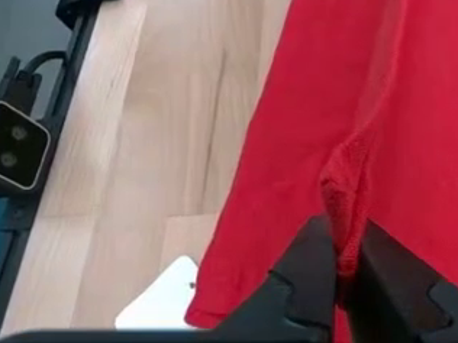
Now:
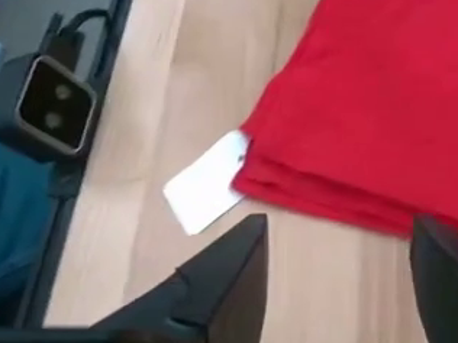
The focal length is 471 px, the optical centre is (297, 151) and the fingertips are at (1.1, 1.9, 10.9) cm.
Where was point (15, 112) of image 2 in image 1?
out of view
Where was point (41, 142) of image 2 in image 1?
out of view
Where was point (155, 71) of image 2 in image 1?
[108, 109]
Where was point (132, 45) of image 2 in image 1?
[87, 86]
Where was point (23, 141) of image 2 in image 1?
out of view
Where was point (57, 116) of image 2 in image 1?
[12, 155]
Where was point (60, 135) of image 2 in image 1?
[14, 174]
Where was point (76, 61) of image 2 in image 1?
[32, 102]
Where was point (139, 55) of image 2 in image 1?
[94, 96]
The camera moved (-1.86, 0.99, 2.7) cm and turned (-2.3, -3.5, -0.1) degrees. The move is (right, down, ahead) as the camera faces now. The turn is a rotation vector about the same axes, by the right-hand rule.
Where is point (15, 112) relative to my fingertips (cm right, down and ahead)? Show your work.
In image 1: out of view, so can't triangulate
Depth ≈ 23.1 cm
Right of the camera ≈ -14.0 cm
Down from the camera ≈ -2.0 cm
Offset = (right, down, depth) - fingertips = (-14.0, -2.0, 23.1) - (1.1, 1.9, 10.9) = (-15.1, -3.9, 12.2) cm
Is that point where the fingertips would close? no
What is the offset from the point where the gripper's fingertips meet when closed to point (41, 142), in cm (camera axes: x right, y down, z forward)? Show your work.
In image 1: out of view, so can't triangulate
Depth ≈ 24.3 cm
Right of the camera ≈ -13.4 cm
Down from the camera ≈ -0.5 cm
Offset = (right, down, depth) - fingertips = (-13.4, -0.5, 24.3) - (1.1, 1.9, 10.9) = (-14.5, -2.4, 13.4) cm
Is that point where the fingertips would close? no
